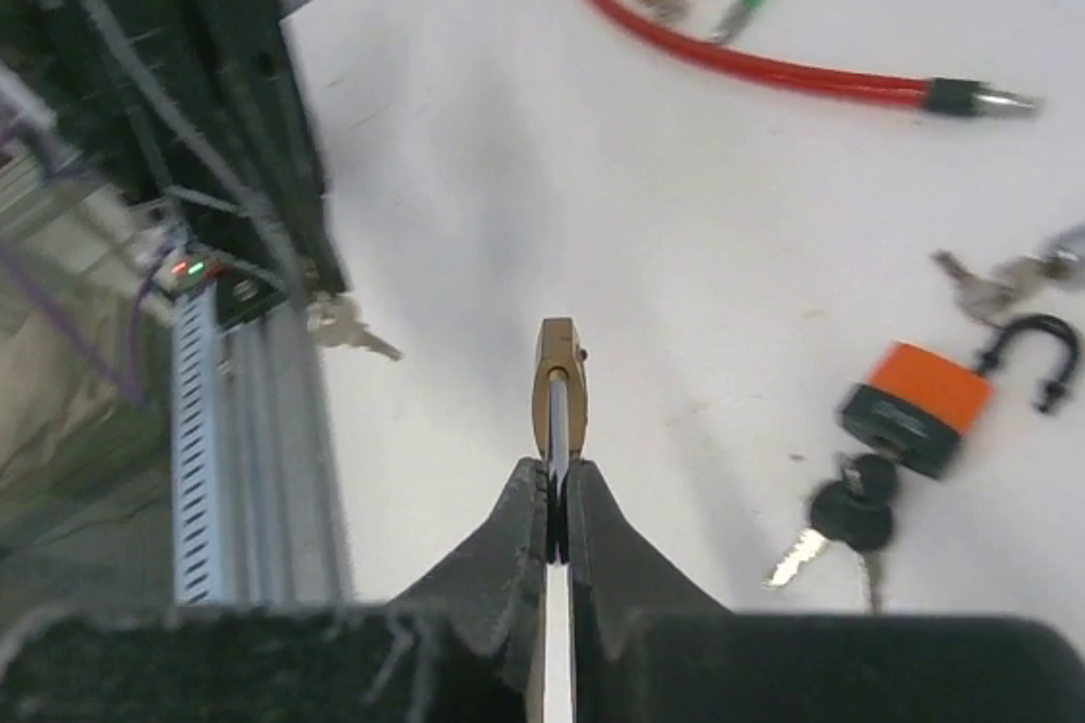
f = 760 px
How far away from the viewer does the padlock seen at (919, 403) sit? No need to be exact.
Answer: It's about 29 centimeters away.
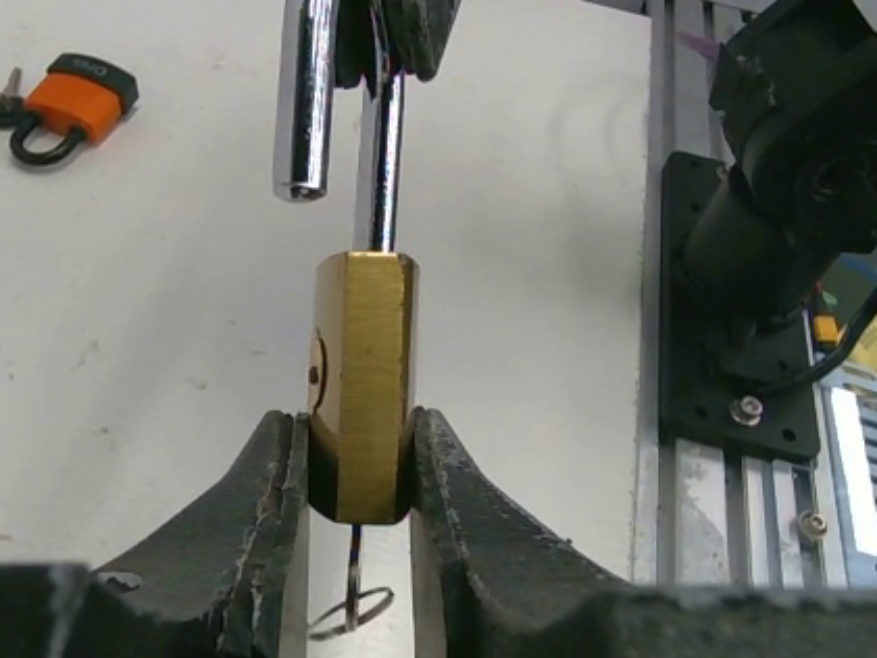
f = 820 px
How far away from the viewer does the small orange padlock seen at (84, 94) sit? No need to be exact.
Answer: It's about 42 centimeters away.
